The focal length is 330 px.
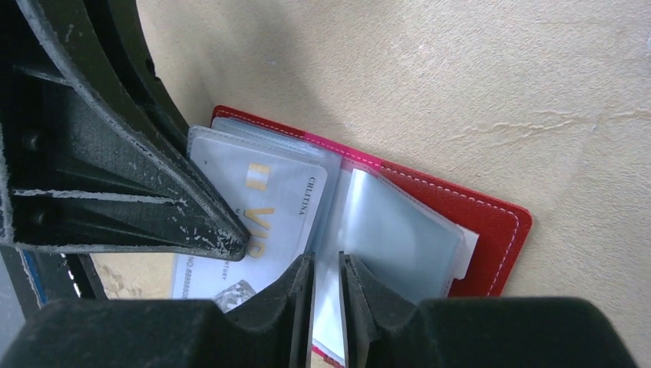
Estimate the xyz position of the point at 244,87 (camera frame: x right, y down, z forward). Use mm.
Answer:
(-46, -53, 177)

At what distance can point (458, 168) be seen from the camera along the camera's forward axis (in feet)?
0.428

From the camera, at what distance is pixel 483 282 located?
0.129 metres

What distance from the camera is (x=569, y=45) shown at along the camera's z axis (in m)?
0.110

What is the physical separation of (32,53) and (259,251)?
0.336 feet

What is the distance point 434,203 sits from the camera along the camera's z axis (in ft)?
0.445

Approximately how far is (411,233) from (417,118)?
1.84 inches

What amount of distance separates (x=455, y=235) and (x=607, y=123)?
6.1 centimetres

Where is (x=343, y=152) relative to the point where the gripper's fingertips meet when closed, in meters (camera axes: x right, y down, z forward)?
(0.008, -0.052, 0.006)

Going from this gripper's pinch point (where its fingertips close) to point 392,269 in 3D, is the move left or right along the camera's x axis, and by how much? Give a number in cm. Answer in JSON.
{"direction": "right", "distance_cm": 2.7}

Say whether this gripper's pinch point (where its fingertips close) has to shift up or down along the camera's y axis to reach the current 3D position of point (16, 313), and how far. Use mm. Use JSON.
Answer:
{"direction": "down", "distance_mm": 97}

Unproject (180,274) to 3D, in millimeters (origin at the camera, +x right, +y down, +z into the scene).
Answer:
(-71, 41, 156)

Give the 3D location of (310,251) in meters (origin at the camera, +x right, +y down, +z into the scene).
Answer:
(-0.009, 0.027, 0.144)

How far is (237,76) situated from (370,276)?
0.425ft

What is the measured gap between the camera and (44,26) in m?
0.087

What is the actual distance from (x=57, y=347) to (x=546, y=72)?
5.54 inches

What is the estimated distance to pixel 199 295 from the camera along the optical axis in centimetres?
16.0

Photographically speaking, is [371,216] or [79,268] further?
[79,268]

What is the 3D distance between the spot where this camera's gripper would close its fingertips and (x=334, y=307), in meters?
0.023

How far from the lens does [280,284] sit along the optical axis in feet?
0.329

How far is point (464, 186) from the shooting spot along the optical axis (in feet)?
0.427

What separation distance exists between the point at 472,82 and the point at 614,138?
4.9 centimetres

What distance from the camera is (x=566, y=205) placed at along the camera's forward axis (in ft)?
0.376

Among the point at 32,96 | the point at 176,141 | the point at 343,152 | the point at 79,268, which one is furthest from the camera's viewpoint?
the point at 79,268

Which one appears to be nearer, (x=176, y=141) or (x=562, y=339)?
(x=562, y=339)

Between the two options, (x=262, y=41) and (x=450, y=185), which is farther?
(x=262, y=41)

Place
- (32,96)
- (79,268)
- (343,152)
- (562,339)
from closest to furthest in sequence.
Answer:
1. (562,339)
2. (32,96)
3. (343,152)
4. (79,268)
